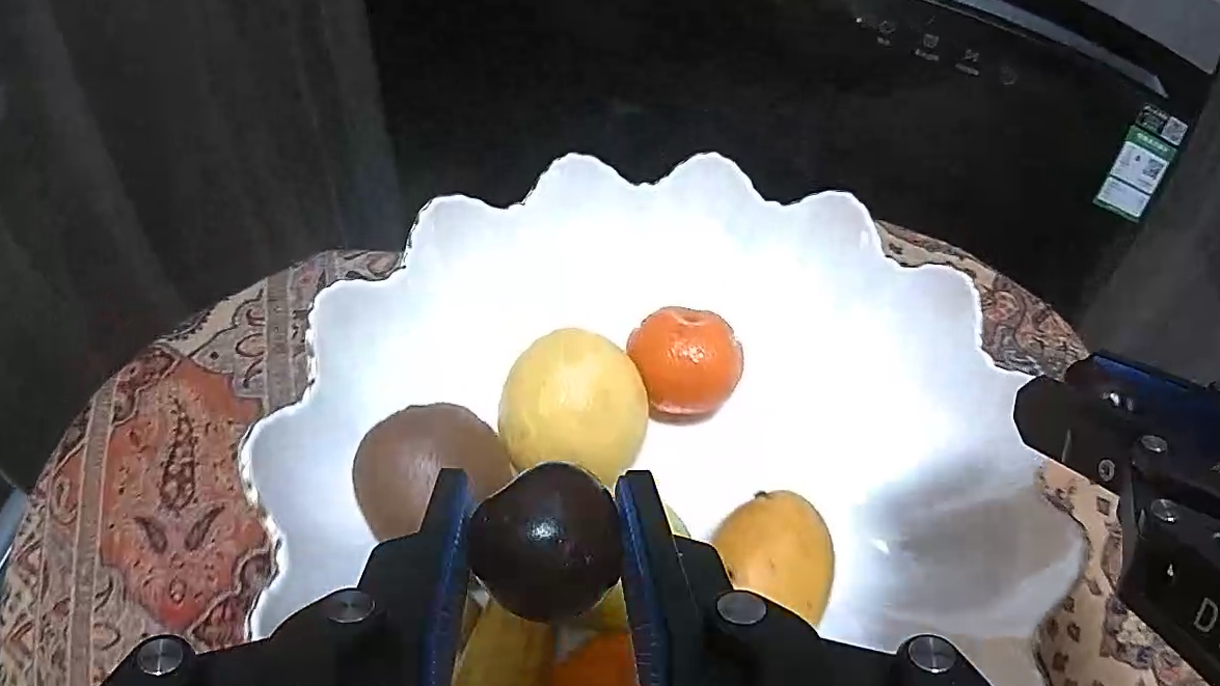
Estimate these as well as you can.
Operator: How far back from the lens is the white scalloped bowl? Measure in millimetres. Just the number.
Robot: 237
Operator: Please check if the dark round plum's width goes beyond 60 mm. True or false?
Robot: false
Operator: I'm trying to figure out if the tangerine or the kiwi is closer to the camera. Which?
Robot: kiwi
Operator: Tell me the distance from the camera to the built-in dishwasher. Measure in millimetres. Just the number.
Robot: 345
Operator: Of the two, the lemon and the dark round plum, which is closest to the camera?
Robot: dark round plum
